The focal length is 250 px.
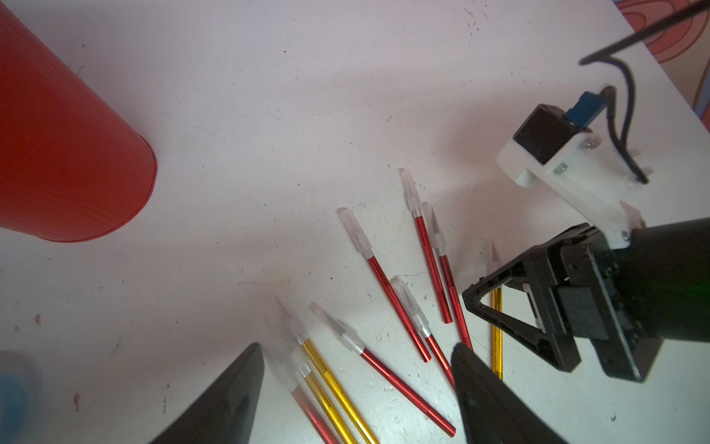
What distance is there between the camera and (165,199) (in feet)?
0.71

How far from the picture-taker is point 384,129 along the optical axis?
275 mm

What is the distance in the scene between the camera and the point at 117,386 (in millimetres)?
174

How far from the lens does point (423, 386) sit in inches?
8.10

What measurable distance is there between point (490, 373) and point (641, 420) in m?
0.29

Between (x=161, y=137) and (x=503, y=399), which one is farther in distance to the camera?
(x=161, y=137)

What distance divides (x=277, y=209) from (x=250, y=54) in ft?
0.58

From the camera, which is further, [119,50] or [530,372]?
[119,50]

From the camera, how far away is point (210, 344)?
0.623ft

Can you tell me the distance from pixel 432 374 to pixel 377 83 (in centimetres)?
28.8

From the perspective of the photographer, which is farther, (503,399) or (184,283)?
(184,283)

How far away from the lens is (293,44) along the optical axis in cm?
29.2

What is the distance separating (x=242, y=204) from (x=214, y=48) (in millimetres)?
177

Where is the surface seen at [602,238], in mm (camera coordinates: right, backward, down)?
(135, -136, 10)

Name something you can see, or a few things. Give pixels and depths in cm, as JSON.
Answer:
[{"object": "protective caps", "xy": [355, 230], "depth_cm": 23.1}]

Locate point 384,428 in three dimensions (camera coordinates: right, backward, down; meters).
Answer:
(0.022, -0.192, 0.153)

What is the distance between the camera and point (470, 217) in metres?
0.26

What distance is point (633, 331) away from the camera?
0.414 feet
